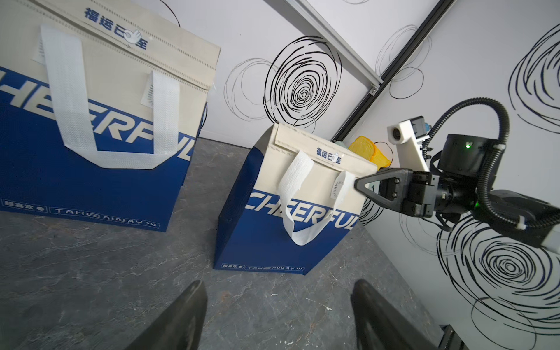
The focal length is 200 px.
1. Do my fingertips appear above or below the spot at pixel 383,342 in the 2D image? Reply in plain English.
In the 2D image, the fingertips are above the spot at pixel 383,342.
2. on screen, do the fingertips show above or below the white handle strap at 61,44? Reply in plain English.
In the photo, the fingertips are below the white handle strap at 61,44.
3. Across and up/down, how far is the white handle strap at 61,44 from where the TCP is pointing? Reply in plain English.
196 millimeters left and 109 millimeters up in the gripper's own frame.
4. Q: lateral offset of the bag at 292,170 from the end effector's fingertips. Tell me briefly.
Maybe 19 millimeters right.
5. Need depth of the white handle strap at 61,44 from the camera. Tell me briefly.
Close to 177 millimeters.
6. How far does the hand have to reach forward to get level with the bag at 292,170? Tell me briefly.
Looks like 167 millimeters.
